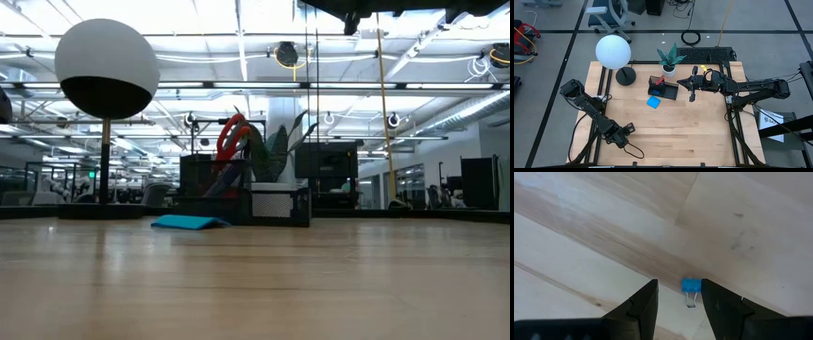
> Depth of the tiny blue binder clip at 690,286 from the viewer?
11.8 cm
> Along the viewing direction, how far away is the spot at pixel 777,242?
10.4 cm
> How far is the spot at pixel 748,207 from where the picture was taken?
10.2 cm
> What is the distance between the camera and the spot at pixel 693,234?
11.0 cm
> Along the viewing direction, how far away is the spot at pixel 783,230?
10.2 cm
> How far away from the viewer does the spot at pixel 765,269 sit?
11.0 cm
